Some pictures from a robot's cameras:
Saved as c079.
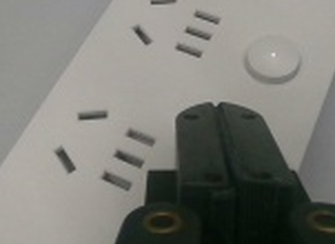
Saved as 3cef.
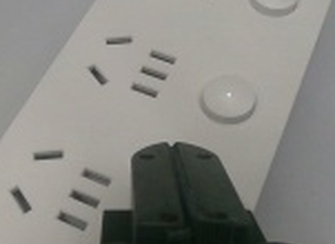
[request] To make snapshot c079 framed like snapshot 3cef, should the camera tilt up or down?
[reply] up
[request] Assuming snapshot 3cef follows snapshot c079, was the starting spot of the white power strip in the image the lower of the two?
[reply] no
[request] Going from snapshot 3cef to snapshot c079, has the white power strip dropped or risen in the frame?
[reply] risen
